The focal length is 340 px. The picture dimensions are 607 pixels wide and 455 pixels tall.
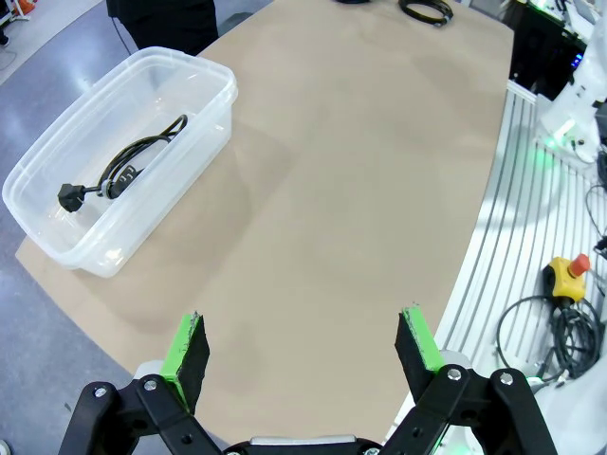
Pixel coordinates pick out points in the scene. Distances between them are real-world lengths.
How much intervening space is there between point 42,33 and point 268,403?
3.526m

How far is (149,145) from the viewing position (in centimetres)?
47.9

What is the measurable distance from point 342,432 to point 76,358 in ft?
4.343

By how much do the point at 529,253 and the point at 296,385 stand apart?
0.561 metres

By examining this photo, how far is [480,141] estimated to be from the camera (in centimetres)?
54.3

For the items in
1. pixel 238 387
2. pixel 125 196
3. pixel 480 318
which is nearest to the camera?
pixel 125 196

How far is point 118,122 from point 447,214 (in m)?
0.535

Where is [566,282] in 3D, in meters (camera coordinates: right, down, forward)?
(0.510, 0.097, 0.520)

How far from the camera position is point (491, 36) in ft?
2.389

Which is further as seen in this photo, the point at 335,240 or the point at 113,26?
the point at 113,26

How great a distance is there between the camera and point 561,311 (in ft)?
1.749

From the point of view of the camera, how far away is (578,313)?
0.526 meters

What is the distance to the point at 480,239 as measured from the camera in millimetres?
623

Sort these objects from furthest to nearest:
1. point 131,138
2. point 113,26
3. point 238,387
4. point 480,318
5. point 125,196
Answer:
point 113,26
point 480,318
point 131,138
point 238,387
point 125,196

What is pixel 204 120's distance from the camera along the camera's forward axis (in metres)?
0.393

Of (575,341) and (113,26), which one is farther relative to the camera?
(113,26)

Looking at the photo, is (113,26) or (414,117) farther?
(113,26)

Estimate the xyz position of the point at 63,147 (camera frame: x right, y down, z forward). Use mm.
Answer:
(-352, -126, 407)

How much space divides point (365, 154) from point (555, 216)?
0.530m

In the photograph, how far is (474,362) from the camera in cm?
51.9

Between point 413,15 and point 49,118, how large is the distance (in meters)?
2.155

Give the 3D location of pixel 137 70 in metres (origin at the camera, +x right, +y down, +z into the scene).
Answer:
(-0.264, -0.259, 0.461)

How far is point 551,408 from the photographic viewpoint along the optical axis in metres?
0.292
